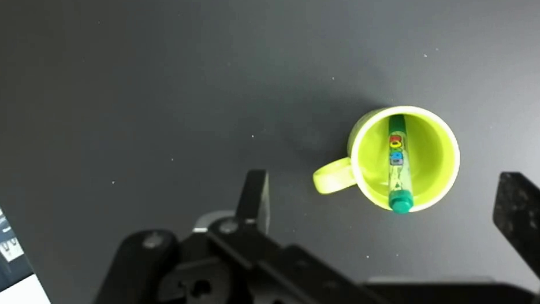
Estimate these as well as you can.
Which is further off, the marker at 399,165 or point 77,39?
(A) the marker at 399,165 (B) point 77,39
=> (B) point 77,39
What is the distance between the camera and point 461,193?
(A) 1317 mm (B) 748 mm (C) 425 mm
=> (C) 425 mm
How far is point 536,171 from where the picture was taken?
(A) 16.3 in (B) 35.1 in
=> (A) 16.3 in
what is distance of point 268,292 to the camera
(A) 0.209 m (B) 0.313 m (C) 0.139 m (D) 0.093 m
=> (D) 0.093 m
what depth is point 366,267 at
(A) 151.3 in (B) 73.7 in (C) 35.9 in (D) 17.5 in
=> (D) 17.5 in
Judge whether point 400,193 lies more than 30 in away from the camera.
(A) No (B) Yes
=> (A) No
